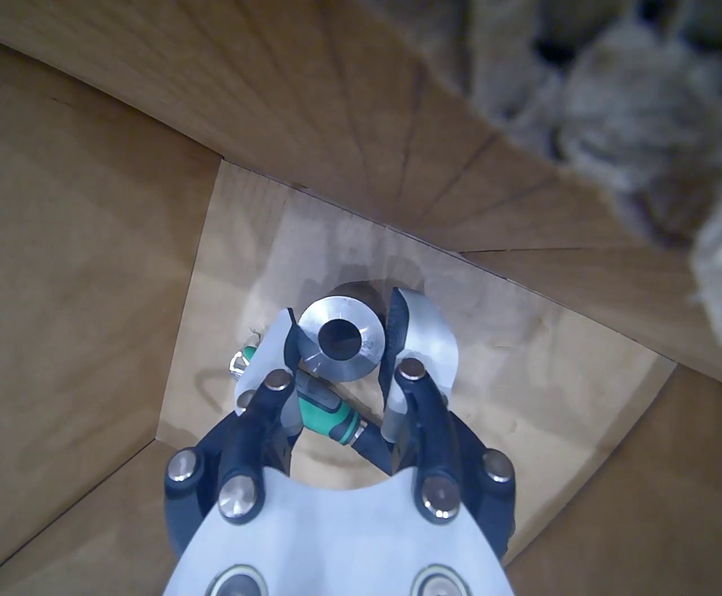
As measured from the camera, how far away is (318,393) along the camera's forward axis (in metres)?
0.165

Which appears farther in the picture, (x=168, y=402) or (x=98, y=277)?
(x=168, y=402)

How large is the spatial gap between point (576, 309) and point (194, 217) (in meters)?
0.220

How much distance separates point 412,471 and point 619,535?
174mm

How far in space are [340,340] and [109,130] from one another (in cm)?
12.2

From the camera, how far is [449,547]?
0.172 feet

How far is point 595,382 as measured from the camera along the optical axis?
0.151m

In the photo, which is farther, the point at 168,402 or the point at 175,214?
the point at 168,402

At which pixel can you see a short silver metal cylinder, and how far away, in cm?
[368, 337], 10.9 cm

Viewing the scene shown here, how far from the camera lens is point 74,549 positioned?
0.454 feet

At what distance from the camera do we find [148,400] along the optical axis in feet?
0.637

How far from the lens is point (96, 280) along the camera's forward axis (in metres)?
0.119

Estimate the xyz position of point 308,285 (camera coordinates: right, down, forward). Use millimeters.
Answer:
(-25, -8, 170)

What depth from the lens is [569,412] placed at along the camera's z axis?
0.158m

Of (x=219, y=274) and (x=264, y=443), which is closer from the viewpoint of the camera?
(x=264, y=443)

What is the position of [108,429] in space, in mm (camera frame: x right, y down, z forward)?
(-149, 80, 168)

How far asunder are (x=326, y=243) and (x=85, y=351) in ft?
0.432

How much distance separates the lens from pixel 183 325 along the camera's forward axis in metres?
0.193
